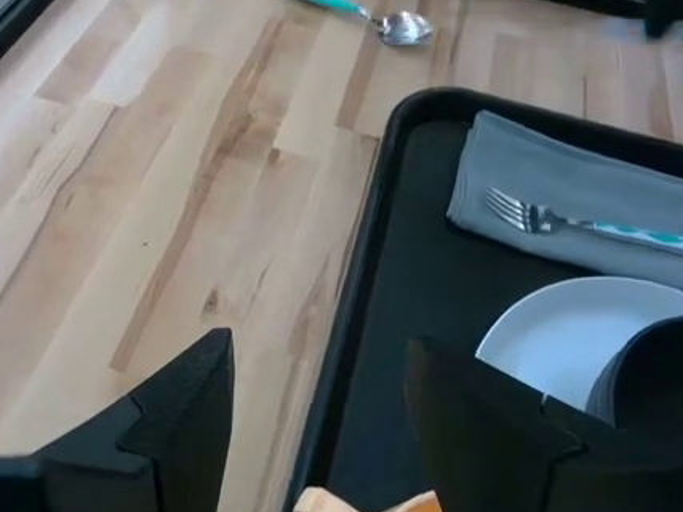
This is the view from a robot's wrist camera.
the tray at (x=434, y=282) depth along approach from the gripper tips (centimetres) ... 26.9
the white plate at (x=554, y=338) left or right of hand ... right
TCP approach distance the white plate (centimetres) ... 22.7
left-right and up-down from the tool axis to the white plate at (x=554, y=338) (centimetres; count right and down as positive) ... 18.7, 11.9
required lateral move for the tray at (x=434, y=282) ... right
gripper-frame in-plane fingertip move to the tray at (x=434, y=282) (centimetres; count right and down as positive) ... 11.1, 9.3
